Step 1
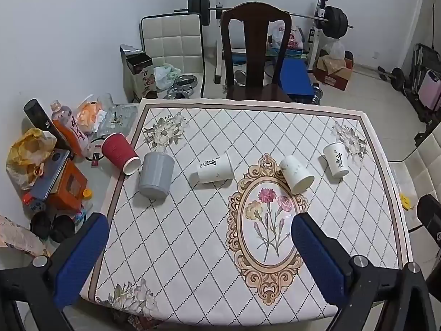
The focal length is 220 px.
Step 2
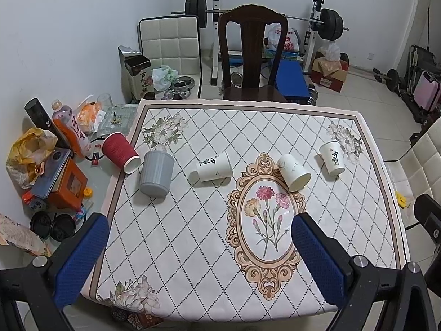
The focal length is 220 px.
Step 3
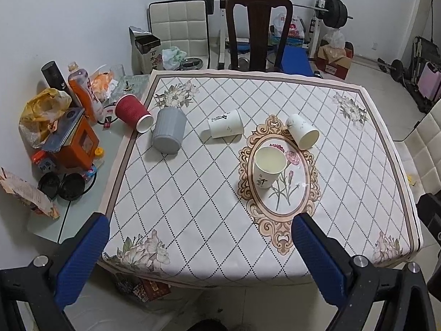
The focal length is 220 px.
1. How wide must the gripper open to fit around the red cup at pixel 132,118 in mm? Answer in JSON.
{"estimate_mm": 75}
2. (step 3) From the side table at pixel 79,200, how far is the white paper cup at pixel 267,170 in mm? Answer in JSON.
{"estimate_mm": 489}
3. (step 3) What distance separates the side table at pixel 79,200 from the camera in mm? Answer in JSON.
{"estimate_mm": 533}
